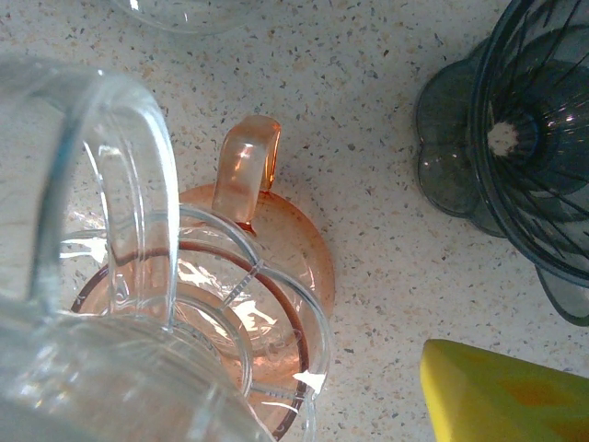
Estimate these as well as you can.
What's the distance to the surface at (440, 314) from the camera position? 197 mm.
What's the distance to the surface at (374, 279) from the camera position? 194 mm.
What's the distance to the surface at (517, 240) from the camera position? 109 mm.
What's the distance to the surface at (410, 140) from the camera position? 184 mm.
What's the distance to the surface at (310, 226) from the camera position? 180 mm.
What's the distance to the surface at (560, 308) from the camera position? 137 mm.
